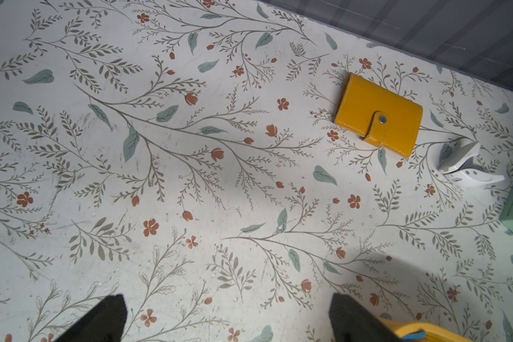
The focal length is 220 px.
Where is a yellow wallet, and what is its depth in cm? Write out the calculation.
Pixel: (379, 115)
Edges: (342, 99), (417, 134)
Apparent size = √((417 − 342)² + (134 − 99)²) = 83 px
Physical size ≈ 10.4 cm
Distance = focal length × physical size / apparent size = 220 × 10.4 / 83 = 27.6 cm
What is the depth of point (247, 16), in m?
0.31
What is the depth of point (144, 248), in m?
0.22
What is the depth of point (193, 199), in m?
0.24
